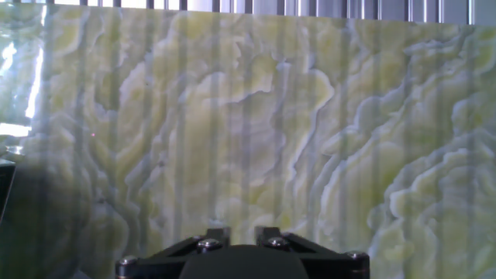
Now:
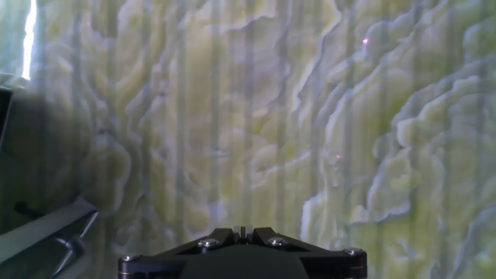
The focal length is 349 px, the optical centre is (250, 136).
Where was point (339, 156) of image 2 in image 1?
[334, 226]
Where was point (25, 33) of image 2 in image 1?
[28, 105]
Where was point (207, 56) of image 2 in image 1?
[206, 127]
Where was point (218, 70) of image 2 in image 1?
[217, 142]
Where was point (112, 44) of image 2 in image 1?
[114, 116]
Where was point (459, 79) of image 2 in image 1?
[449, 152]
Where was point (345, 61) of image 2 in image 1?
[338, 134]
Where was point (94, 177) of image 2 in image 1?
[92, 247]
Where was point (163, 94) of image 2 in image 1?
[162, 164]
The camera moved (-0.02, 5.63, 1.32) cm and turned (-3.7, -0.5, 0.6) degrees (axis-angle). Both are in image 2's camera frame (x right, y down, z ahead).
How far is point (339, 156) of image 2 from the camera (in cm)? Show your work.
In image 1: (334, 226)
Lens distortion: small
Without the rotation = (334, 226) rotated by (3.7, 0.5, -0.6) degrees = (337, 202)
Parallax in y = 202 - 156 = 46 px
Pixels from centre = 202 - 136 = 66 px
Depth = (focal length * move down - pixels from centre * move ahead) / parallax = (349 * 5.63 - 66 * 1.32) / 46 = (1964.87 - 87.12) / 46 = 1877.75 / 46 = 40.8 cm
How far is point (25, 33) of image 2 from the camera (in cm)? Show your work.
In image 1: (28, 105)
Lens distortion: small
Without the rotation = (28, 105) rotated by (3.7, 0.5, -0.6) degrees = (30, 85)
Parallax in y = 85 - 33 = 52 px
Pixels from centre = 85 - 136 = -51 px
Depth = (focal length * move down - pixels from centre * move ahead) / parallax = (349 * 5.63 - (-51) * 1.32) / 52 = (1964.87 - (-67.32)) / 52 = 2032.19 / 52 = 39.1 cm
